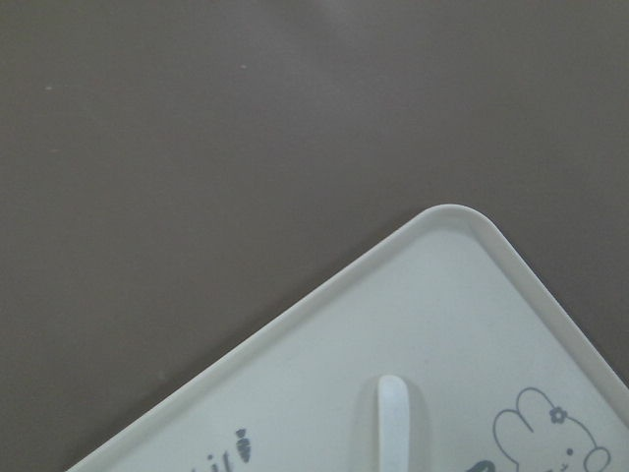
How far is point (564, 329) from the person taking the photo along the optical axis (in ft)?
0.92

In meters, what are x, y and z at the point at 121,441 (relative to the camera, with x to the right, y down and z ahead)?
(-0.101, 0.106, 0.239)

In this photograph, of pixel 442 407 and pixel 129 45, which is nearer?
pixel 442 407

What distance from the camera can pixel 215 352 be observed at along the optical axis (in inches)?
10.22

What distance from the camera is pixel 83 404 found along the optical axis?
0.805ft

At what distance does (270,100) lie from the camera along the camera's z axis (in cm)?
30.2

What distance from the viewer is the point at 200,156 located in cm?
28.7

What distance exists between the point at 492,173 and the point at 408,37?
0.12 metres

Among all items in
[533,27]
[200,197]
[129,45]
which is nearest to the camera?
[200,197]

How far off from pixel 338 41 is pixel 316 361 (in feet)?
0.71

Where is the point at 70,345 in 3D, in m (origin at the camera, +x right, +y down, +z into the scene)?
(-0.135, 0.059, 0.252)

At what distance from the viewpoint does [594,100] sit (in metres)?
0.33

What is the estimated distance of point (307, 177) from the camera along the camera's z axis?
0.957 ft

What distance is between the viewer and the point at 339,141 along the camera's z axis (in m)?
0.30

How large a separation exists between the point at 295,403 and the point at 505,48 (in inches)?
11.28

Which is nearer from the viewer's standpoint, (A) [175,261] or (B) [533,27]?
(A) [175,261]

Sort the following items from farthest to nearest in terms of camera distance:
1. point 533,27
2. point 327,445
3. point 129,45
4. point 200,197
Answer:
point 533,27 → point 129,45 → point 200,197 → point 327,445

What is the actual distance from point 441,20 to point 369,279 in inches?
7.96

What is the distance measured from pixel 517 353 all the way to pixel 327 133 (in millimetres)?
182

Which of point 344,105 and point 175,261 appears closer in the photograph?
point 175,261

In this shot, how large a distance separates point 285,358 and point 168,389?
2.61 inches

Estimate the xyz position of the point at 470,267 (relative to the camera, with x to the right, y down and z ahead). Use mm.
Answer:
(97, 18, 287)

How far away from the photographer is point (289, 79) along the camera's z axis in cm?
30.8
